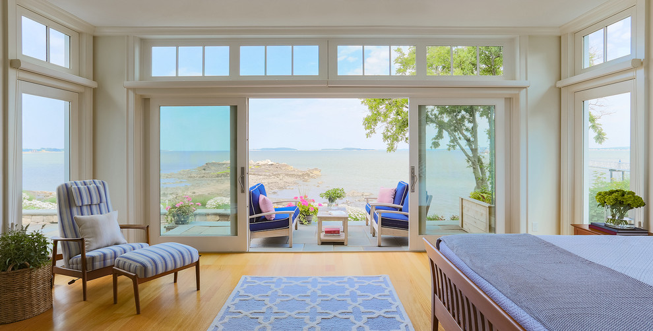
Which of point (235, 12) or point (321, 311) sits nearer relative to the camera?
point (321, 311)

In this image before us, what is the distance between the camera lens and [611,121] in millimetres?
3670

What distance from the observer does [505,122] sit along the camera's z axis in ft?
14.0

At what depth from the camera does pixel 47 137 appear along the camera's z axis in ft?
11.9

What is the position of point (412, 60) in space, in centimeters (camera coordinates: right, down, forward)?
(107, -131, 428)

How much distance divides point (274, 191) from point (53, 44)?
9044mm

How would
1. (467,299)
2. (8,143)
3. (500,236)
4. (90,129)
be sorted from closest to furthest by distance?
(467,299) → (500,236) → (8,143) → (90,129)

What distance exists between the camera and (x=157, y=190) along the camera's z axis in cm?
432

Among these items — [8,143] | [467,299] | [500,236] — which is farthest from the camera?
[8,143]

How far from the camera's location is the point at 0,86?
122 inches

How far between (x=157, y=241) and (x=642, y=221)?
5.32 meters

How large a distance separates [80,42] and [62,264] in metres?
2.52

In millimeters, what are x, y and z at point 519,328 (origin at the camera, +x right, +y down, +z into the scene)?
(683, 575, 1212)

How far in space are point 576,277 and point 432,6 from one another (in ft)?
9.58

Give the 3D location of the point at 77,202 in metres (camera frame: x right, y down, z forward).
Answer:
(-2.30, 0.34, 3.16)

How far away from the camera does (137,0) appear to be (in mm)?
3377

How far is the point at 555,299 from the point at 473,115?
3.35 metres

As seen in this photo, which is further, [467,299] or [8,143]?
[8,143]

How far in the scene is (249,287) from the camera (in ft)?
10.3

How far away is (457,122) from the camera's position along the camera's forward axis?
4297 millimetres

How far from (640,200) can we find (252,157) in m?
11.3

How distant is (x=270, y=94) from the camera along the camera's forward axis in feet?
13.9

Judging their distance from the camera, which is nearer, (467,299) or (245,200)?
(467,299)
